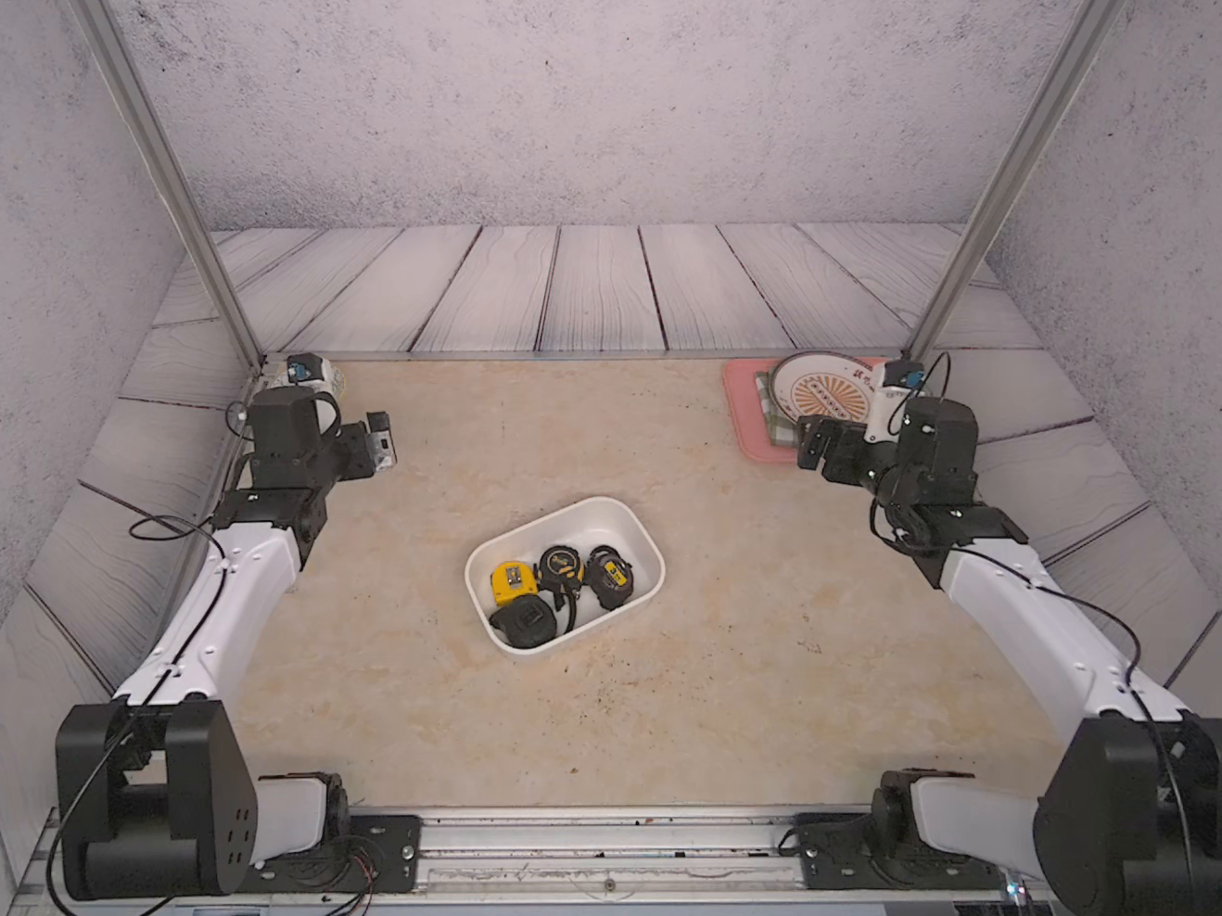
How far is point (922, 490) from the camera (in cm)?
64.3
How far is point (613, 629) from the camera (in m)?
0.914
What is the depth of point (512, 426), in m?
1.141
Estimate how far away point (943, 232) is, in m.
1.091
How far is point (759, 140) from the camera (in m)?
0.981
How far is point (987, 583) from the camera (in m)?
0.546
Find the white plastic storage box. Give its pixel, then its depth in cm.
(602, 521), 96.8 cm
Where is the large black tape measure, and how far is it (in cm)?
(528, 620), 87.9 cm
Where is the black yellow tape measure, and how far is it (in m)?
(610, 578), 0.918 m
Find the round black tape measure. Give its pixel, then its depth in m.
(561, 569), 0.930 m
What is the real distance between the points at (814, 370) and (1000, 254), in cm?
31.4
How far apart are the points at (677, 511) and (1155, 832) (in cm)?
66.1
